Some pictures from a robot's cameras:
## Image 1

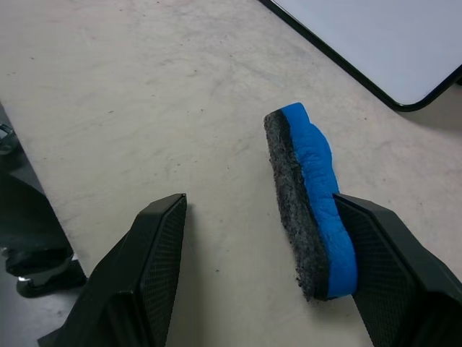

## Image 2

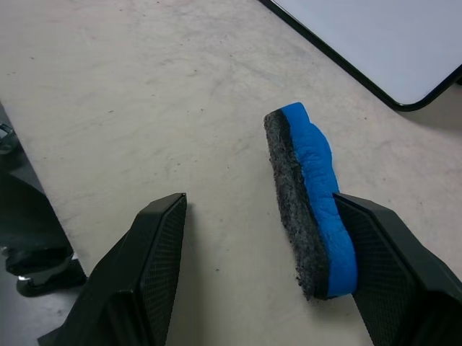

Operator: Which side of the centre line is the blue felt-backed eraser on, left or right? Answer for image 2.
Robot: Right
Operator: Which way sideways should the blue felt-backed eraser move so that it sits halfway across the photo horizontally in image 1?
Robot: Left
